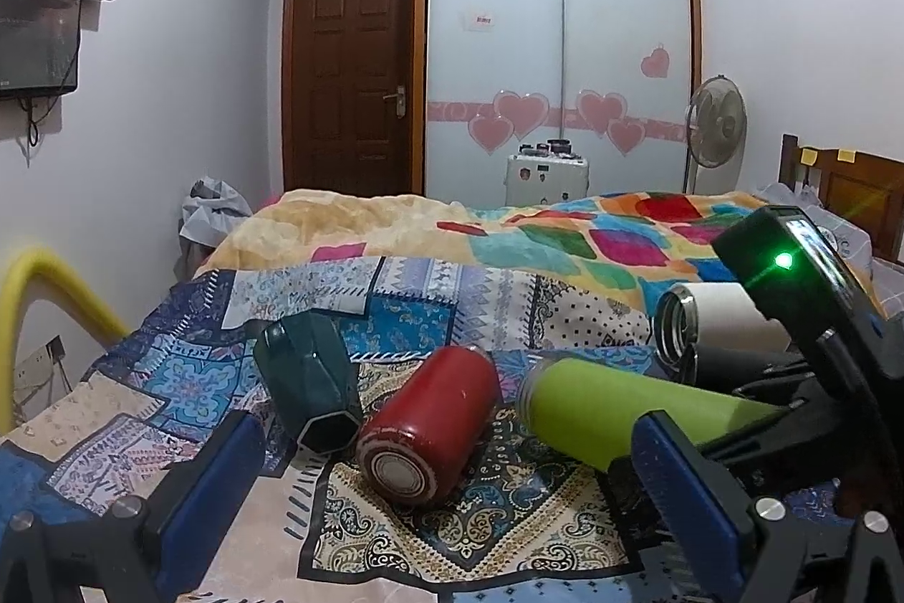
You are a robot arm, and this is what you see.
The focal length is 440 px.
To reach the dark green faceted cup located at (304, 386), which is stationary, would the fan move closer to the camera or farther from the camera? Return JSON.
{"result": "closer"}

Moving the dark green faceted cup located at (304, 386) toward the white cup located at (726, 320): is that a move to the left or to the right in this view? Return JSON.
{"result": "right"}

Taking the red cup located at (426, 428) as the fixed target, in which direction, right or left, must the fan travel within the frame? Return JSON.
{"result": "left"}

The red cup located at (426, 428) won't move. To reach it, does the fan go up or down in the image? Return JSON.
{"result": "down"}

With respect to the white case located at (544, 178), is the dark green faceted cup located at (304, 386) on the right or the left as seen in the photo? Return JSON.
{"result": "left"}

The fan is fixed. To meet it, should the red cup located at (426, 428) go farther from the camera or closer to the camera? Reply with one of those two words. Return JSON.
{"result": "farther"}

